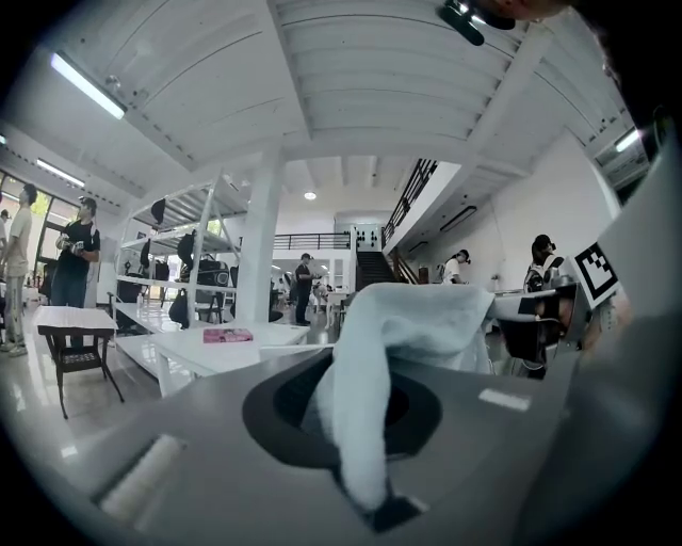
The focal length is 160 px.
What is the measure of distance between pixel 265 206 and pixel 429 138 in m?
2.04

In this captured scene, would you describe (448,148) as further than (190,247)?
Yes

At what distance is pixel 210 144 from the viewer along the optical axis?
149.4 cm

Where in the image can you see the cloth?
(373, 395)

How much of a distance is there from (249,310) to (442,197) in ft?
10.75

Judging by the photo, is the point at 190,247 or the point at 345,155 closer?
the point at 190,247

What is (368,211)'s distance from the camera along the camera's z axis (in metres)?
7.24

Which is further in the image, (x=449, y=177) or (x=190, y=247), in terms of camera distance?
(x=449, y=177)

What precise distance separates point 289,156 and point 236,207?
0.90m

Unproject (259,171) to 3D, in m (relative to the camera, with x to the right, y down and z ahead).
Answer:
(-0.838, -1.082, 1.490)

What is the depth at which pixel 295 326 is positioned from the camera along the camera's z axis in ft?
3.79

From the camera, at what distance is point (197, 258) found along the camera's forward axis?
91.4 centimetres

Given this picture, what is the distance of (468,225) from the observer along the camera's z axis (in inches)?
122.44

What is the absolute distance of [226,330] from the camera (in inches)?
29.38

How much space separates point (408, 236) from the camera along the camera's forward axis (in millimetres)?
4259

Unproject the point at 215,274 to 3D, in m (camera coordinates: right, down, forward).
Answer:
(-1.039, 0.038, 1.195)

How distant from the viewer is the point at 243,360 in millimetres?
508

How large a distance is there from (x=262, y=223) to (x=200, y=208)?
82.2 centimetres
